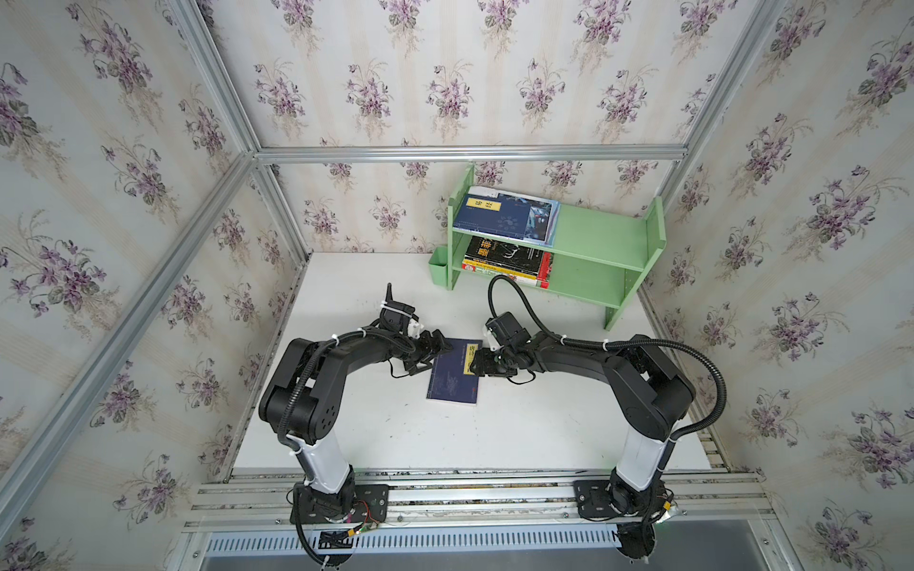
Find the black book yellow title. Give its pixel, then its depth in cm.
(493, 251), 99.7 cm
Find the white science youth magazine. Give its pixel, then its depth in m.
(541, 220), 0.938 m
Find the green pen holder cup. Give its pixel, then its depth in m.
(438, 266), 1.077 m
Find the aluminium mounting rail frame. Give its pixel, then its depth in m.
(734, 500), 0.760 m
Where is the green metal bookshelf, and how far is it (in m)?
(591, 255), 0.852 m
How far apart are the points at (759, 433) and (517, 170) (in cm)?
90.5
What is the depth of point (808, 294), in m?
0.687
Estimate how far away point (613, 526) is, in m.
0.719
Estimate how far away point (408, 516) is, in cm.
73.2
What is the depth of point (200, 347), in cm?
77.7
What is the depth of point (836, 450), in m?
0.630
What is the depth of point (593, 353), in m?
0.566
